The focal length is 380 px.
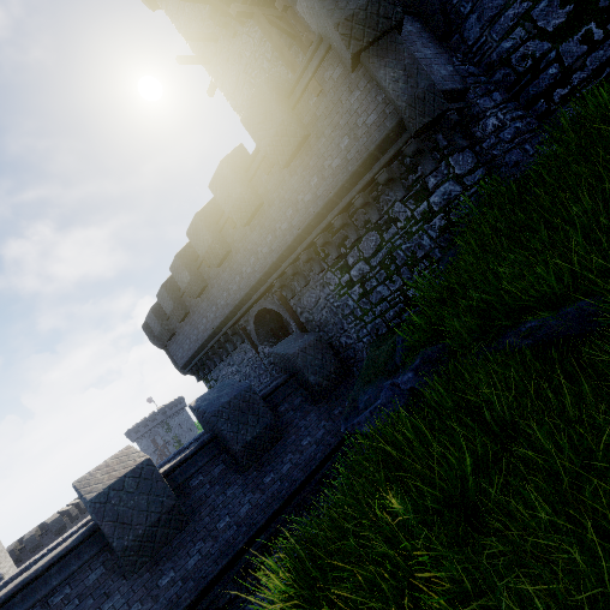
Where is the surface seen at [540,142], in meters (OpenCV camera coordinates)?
(5.65, -3.90, 8.61)

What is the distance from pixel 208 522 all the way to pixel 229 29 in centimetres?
1857

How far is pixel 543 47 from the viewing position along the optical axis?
8205 millimetres

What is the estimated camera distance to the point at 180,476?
9.80 metres

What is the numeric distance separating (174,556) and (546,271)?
959cm

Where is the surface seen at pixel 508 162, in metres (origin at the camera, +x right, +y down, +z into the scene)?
(4.80, -3.36, 8.55)

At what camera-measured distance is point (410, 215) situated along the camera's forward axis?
9352 mm

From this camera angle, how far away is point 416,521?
389 cm

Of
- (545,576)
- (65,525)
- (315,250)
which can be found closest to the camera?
(545,576)

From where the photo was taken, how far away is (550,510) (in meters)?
3.21

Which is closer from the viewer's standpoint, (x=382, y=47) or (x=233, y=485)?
(x=382, y=47)

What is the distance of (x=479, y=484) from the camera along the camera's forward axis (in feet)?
13.8

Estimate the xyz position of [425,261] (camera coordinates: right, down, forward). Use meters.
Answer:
(3.11, -1.14, 9.60)

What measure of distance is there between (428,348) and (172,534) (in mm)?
7109

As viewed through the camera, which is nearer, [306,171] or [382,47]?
[382,47]

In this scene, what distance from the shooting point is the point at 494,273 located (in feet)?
17.5

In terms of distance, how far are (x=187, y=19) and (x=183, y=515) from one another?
20.6 m

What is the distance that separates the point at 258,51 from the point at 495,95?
37.1 feet

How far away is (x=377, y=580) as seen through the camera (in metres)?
3.67

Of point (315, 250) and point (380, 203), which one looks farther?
point (315, 250)

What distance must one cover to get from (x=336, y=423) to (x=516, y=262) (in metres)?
8.63

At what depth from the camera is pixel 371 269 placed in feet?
35.9

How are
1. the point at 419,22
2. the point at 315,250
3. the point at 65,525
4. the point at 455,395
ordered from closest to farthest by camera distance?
1. the point at 455,395
2. the point at 419,22
3. the point at 315,250
4. the point at 65,525
